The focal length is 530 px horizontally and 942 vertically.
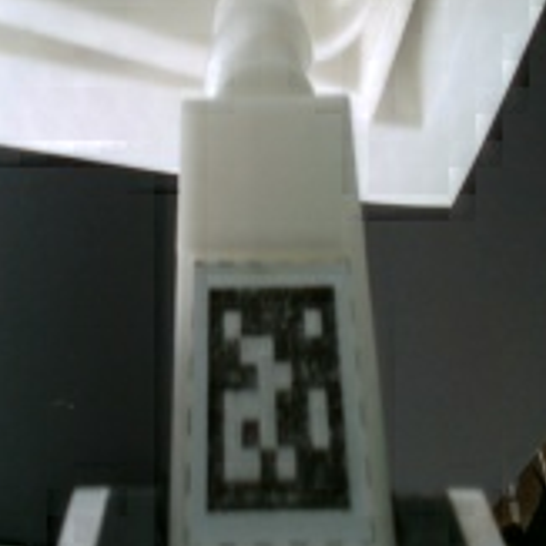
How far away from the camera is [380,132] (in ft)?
0.533

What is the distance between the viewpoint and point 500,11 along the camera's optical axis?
0.471ft

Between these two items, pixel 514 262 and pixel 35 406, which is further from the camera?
pixel 35 406

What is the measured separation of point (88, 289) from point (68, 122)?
88 millimetres

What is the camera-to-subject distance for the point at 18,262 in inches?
8.67

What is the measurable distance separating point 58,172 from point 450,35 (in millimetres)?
140

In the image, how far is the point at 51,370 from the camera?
26.2cm

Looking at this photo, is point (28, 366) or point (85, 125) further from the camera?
point (28, 366)

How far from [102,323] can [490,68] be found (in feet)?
0.575

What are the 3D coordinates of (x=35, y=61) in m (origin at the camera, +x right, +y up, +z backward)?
(-0.066, 0.033, -0.142)

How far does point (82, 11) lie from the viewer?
139 mm

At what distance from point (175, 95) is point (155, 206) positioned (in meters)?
0.064

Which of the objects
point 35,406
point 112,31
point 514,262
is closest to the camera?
point 112,31

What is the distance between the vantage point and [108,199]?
0.678 feet

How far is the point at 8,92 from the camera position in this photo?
0.477ft

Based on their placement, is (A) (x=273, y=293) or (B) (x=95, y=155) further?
(B) (x=95, y=155)

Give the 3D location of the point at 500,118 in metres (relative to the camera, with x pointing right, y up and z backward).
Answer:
(0.084, 0.032, -0.202)

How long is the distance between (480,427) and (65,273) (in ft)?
0.780

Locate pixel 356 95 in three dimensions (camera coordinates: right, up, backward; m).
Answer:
(0.025, 0.030, -0.158)

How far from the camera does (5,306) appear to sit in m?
0.234

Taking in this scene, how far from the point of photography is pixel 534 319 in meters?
0.270

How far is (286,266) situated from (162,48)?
0.086m

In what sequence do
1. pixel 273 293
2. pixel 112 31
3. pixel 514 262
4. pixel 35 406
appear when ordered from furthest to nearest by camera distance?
1. pixel 35 406
2. pixel 514 262
3. pixel 112 31
4. pixel 273 293
